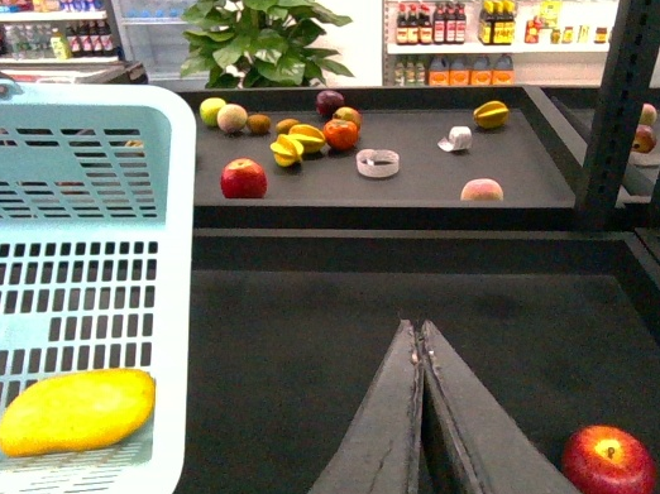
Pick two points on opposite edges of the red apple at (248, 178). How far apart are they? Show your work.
Physical size ~ 8.5 cm
Edge pixels: (221, 178), (266, 178)
Size in the image = 266 - 221 = 45 px
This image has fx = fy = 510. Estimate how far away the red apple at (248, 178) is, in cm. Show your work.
Depth = focal length * physical size / size in the image = 510 * 8.5 / 45 = 96.3 cm
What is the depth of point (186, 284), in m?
0.316
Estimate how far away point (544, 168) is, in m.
1.119
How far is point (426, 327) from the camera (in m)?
0.101
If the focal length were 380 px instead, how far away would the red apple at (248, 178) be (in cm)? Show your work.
Depth = focal length * physical size / size in the image = 380 * 8.5 / 45 = 71.8 cm
